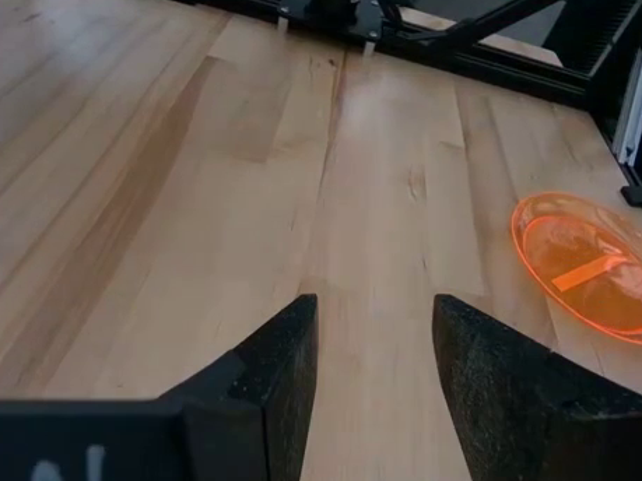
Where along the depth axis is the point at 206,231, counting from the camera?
0.312 m

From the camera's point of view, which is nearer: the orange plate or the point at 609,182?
the orange plate

